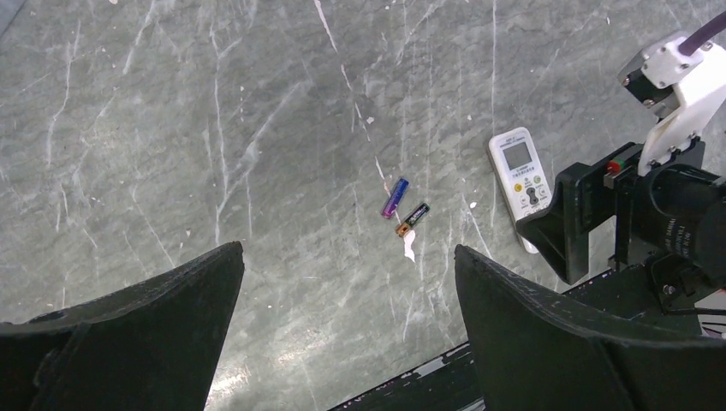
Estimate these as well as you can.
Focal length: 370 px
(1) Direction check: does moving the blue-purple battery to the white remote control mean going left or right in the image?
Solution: Right.
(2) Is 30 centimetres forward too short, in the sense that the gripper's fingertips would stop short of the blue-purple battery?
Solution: No.
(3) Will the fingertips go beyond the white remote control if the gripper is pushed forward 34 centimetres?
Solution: Yes.
